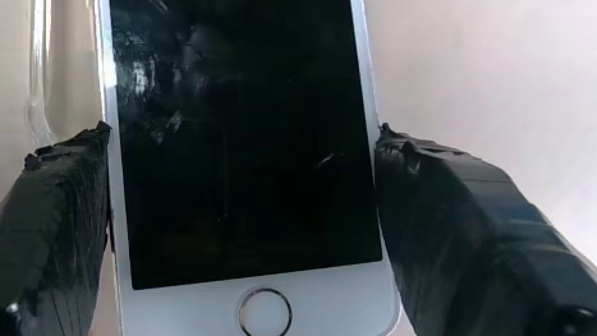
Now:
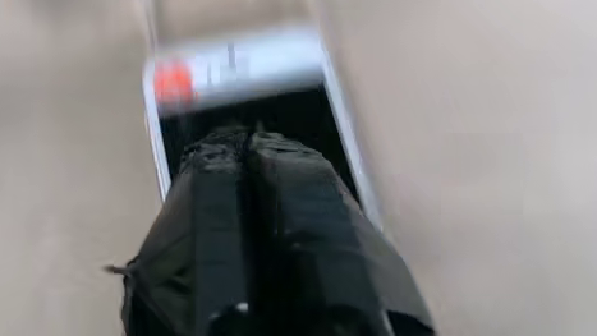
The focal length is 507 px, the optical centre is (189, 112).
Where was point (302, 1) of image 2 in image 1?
out of view
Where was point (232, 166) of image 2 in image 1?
on the gripper
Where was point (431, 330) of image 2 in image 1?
on the gripper
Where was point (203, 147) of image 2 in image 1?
on the gripper
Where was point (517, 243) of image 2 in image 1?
[402, 91]
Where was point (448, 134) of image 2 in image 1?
out of view
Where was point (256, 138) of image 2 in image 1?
on the gripper
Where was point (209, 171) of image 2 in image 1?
on the gripper
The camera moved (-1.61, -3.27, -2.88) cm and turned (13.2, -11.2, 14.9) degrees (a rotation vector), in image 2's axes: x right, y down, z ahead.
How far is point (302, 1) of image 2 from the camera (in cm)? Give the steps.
Match in image 1: out of view, so can't triangulate
Depth by eye ≈ 17.1 cm
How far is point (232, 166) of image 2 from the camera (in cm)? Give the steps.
Match in image 1: it moves with the camera, so can't triangulate
Depth by eye ≈ 7.6 cm
